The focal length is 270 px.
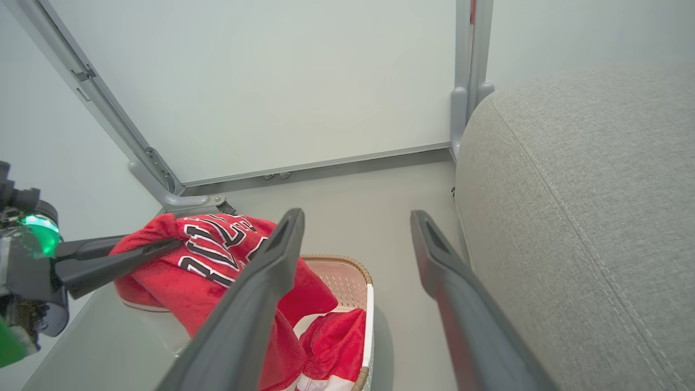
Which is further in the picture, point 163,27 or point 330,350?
point 163,27

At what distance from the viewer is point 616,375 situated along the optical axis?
0.16 meters

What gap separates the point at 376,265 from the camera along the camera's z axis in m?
0.61

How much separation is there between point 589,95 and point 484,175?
0.489 feet

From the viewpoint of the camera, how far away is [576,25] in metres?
0.57

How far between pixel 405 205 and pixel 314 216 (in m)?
0.26

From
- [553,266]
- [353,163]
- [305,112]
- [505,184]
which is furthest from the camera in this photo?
[353,163]

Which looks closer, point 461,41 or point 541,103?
point 541,103

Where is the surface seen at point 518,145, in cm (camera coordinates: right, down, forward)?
(20.3, -6.0, 31.3)

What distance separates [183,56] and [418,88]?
0.61 metres

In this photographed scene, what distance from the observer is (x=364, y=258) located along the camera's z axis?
63.0cm

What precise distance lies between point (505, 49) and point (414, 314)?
0.63 m

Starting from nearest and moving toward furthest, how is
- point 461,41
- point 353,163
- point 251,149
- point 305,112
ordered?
point 461,41 < point 305,112 < point 251,149 < point 353,163

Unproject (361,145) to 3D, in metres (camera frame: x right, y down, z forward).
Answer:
(0.043, -0.153, 0.809)

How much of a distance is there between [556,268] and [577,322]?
0.04m

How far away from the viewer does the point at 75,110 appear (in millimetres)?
615

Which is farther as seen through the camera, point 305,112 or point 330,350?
point 305,112

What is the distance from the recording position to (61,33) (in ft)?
2.05

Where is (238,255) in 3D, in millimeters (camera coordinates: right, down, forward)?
(-107, 59, 262)

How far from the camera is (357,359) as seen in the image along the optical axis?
1.220ft

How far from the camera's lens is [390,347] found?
0.47 meters

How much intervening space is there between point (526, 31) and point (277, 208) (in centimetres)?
79.9

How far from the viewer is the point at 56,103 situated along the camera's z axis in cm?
57.6
